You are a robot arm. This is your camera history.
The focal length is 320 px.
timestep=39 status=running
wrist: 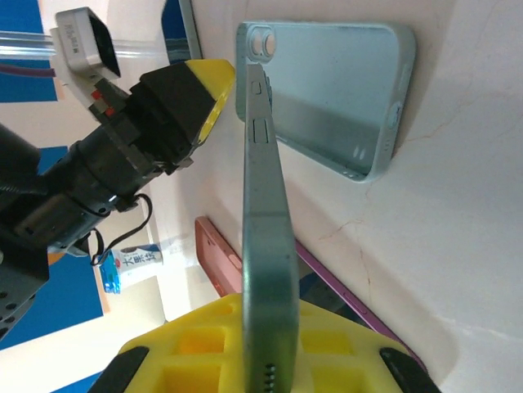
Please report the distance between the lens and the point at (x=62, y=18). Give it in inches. roughly 8.6 inches
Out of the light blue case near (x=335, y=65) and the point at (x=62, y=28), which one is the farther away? the point at (x=62, y=28)
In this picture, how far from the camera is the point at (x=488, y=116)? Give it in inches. roughly 4.6 inches
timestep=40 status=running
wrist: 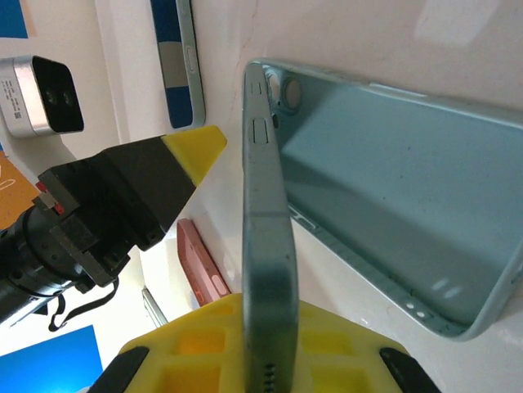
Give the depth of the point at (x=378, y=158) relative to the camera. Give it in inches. roughly 5.0 inches
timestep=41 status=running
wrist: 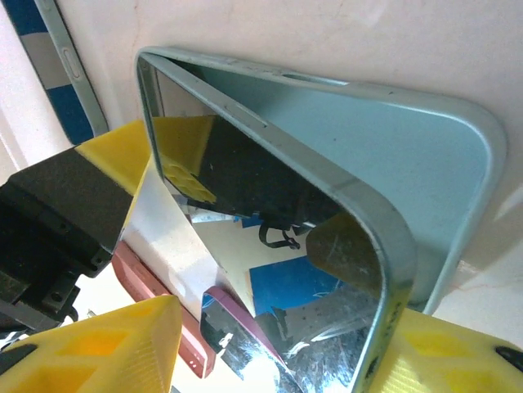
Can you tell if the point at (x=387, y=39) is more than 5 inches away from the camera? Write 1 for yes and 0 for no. 0
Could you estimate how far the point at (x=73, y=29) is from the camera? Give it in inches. roughly 8.0 inches
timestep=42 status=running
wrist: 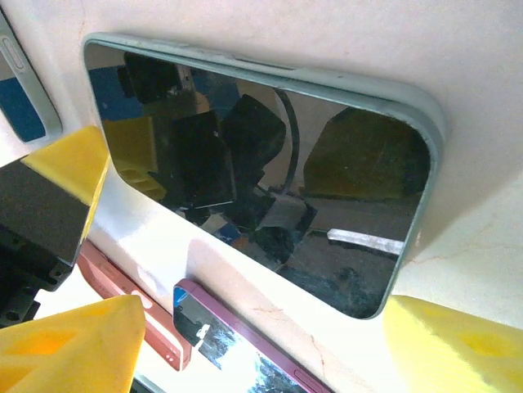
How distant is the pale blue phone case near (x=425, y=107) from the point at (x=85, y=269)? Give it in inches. roughly 13.6 inches
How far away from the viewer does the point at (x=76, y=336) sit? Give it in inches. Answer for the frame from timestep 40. roughly 29.5 inches
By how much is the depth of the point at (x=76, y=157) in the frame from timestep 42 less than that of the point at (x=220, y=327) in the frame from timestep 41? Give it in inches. 1.9 inches
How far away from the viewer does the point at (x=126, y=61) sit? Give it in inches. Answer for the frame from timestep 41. roughly 6.9 inches
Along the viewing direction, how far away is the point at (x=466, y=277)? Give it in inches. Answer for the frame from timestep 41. roughly 3.7 inches
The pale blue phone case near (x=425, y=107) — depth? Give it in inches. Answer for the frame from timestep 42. roughly 3.0 inches
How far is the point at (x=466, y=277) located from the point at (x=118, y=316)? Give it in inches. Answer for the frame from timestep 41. roughly 3.8 inches
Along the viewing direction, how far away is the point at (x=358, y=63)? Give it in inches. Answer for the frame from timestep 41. roughly 3.6 inches
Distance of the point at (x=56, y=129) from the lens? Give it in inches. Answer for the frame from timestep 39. roughly 29.5 inches
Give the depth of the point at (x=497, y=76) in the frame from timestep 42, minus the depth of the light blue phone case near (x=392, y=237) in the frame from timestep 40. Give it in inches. -2.3 inches
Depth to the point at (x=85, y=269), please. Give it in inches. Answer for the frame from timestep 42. roughly 12.9 inches
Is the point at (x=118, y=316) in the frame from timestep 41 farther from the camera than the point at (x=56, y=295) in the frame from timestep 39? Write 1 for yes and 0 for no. 0
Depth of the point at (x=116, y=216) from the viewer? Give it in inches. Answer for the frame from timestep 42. roughly 9.2 inches
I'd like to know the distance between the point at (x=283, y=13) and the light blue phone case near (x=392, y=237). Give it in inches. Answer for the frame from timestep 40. roughly 4.7 inches
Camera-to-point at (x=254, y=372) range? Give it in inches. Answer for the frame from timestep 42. roughly 7.7 inches
